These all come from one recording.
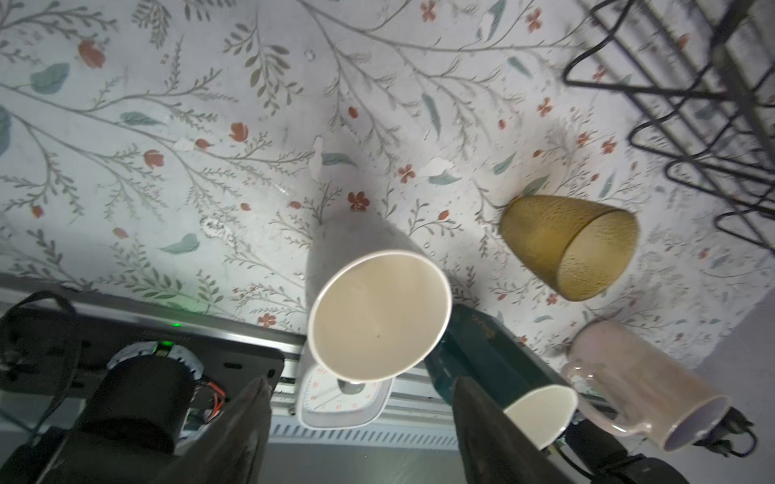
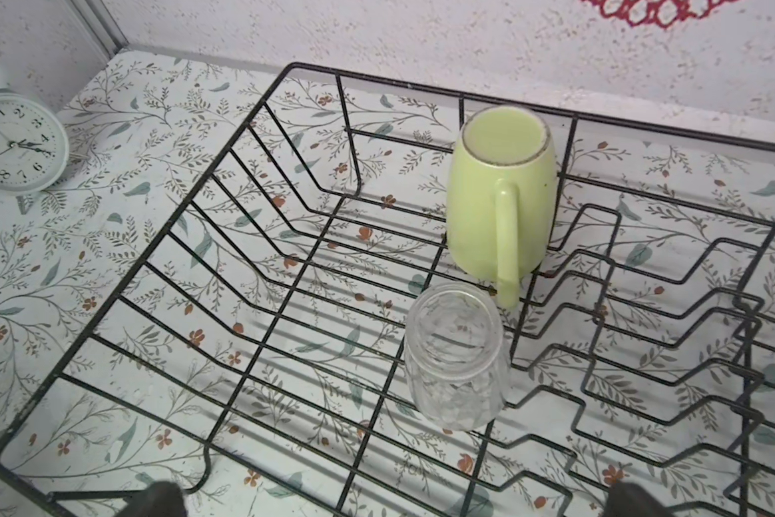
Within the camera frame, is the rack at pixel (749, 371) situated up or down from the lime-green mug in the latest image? down
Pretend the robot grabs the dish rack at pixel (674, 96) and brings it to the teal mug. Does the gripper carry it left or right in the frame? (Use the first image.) left
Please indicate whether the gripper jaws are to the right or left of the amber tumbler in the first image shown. left
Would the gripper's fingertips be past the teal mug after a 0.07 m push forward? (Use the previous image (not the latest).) no
